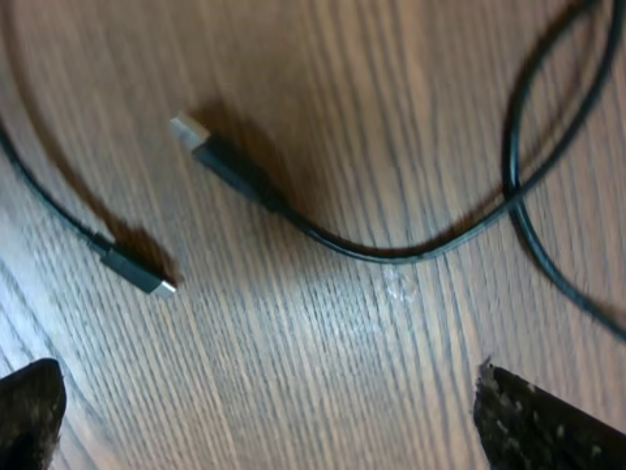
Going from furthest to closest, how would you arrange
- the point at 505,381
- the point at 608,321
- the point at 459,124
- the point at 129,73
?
the point at 608,321 → the point at 459,124 → the point at 129,73 → the point at 505,381

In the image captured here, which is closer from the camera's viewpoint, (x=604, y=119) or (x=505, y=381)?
(x=505, y=381)

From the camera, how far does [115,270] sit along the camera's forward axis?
149 mm

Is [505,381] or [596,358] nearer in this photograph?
[505,381]

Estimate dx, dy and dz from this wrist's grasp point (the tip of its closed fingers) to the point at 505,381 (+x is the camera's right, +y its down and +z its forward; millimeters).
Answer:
(48, -4, -6)

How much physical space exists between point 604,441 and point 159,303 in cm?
14.2

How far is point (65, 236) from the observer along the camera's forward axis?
152 millimetres

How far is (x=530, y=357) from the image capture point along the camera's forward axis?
0.191 metres

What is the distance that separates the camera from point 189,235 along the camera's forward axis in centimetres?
15.9

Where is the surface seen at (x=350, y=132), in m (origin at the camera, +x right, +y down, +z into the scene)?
(0.013, -0.038, 0.159)

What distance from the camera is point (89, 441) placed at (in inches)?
6.77

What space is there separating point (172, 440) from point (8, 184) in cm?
12.3

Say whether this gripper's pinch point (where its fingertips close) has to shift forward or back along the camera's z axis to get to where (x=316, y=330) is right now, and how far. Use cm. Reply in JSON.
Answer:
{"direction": "forward", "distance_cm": 8.0}

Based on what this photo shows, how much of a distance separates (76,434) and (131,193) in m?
0.107

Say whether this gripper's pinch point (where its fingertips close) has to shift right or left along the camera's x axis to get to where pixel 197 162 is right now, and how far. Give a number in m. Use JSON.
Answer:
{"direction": "left", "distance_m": 0.033}

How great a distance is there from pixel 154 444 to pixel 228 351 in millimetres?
54

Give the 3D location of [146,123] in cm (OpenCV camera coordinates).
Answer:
(-6.0, -4.0, 14.8)

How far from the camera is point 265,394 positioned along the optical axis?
0.178 metres

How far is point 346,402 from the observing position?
184 mm

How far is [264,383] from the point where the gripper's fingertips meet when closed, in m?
0.087

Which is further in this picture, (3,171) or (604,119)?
(604,119)

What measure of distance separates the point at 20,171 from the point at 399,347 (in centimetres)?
16.3

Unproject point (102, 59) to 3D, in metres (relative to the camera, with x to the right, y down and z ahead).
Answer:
(-0.074, -0.061, 0.141)

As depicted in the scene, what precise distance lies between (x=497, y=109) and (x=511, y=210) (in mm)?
40

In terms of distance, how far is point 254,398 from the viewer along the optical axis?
17.8 cm

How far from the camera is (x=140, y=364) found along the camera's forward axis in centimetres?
16.7

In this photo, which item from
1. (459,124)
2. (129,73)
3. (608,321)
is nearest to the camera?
(129,73)
